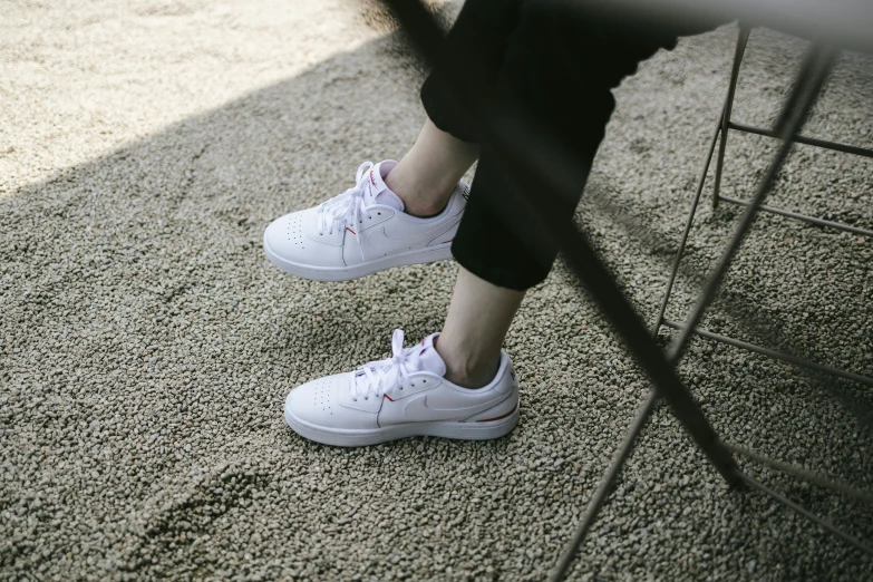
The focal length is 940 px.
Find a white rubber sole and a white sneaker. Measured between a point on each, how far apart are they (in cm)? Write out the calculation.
White rubber sole: pixel (403, 430), depth ≈ 106.1 cm
White sneaker: pixel (404, 400), depth ≈ 103.7 cm
Offset in the image plane ≈ 3.7 cm
Depth offset = 106.1 − 103.7 = 2.4 cm
Distance = √(offset in the image plane² + depth offset²) = √(3.7² + 2.4²) = 4.4 cm
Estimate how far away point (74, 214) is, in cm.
139.3
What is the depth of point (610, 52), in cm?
82.3
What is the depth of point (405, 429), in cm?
106.1
